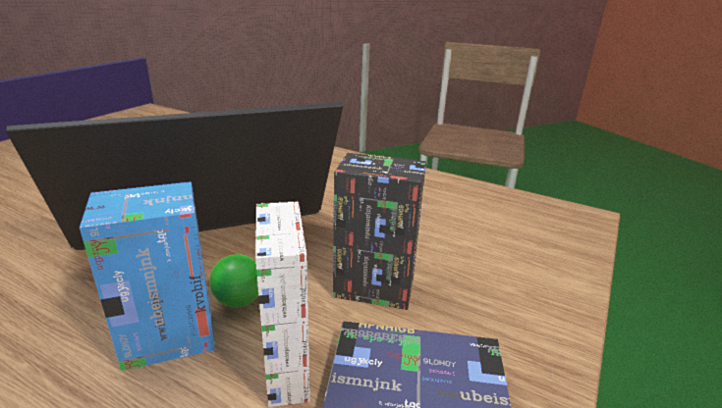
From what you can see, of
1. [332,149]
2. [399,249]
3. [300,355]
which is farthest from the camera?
[332,149]

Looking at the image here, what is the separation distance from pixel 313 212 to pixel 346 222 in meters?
0.245

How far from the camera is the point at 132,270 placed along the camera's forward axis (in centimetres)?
40.6

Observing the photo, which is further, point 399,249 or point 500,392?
point 399,249

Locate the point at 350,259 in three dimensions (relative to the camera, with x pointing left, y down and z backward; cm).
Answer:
(1.3, 6.4, -53.1)

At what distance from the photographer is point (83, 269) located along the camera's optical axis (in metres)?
0.595

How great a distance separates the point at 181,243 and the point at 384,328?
22.0cm

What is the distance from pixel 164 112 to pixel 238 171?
740 mm

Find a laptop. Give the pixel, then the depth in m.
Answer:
(185, 150), 0.551 m

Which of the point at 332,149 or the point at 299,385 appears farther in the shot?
the point at 332,149

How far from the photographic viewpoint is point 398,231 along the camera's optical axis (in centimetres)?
50.1

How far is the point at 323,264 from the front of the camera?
62.5 cm

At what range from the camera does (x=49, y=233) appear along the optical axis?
2.191 ft

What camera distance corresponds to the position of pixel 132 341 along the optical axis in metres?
0.438

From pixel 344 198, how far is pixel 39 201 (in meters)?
0.577

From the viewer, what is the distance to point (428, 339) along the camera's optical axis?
0.467 m

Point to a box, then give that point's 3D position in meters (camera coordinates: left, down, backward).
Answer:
[376, 229], at (-0.017, 0.028, -0.505)

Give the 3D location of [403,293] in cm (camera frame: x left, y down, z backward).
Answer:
(-4.9, 10.6, -53.8)

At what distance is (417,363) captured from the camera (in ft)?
1.438
